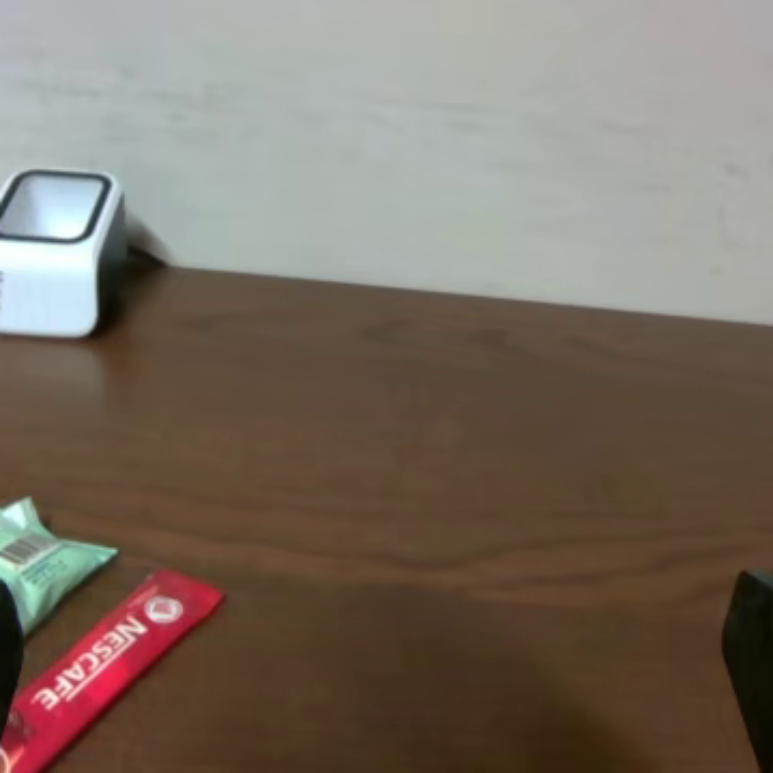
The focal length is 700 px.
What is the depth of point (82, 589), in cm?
30.4
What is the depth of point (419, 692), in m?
0.276
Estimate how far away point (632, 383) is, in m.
0.505
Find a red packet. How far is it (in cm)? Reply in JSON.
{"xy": [59, 705], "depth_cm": 24.6}
